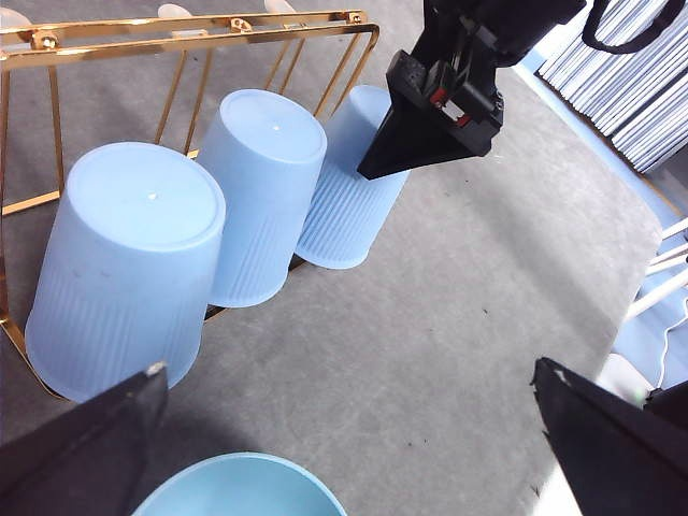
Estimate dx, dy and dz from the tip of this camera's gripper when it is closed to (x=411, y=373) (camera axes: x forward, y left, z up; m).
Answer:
(0.270, -0.047, -0.063)

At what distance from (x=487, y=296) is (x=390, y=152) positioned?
26.2 centimetres

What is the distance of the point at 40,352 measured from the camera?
0.732 feet

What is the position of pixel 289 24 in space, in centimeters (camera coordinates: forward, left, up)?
(28.6, 3.6, 13.7)

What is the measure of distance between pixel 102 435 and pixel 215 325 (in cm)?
24.5

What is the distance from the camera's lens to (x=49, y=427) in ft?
0.30

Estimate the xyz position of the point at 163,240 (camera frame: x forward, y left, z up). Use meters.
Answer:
(0.180, 0.069, 0.007)

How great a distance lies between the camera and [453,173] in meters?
0.59

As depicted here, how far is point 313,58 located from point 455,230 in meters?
0.27

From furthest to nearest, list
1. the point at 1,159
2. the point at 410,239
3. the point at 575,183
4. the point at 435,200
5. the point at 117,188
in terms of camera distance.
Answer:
the point at 575,183 → the point at 435,200 → the point at 410,239 → the point at 1,159 → the point at 117,188

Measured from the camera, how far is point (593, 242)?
2.189 feet

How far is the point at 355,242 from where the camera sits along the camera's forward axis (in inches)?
13.69

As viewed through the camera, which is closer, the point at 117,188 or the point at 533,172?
the point at 117,188

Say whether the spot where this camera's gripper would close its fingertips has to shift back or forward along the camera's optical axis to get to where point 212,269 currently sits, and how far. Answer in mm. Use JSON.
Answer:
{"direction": "forward", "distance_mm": 90}

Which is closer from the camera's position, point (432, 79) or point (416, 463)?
point (432, 79)

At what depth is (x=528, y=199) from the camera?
64.9 centimetres

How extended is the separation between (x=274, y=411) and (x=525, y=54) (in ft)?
0.86

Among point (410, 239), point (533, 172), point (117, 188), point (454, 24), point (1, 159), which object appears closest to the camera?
point (117, 188)

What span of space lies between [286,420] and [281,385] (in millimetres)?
24

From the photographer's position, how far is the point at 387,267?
1.476 feet

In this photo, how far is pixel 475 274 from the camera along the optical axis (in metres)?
0.51

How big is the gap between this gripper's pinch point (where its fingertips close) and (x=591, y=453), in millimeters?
54

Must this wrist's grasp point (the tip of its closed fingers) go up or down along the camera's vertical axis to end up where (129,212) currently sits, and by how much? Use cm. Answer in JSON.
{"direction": "up", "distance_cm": 4.7}

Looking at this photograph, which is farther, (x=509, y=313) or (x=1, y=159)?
(x=509, y=313)

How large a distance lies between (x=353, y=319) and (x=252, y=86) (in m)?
0.27

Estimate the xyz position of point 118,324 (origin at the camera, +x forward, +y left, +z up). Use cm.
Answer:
(19.7, 9.4, -2.6)

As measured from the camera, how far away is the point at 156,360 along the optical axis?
22.2 centimetres
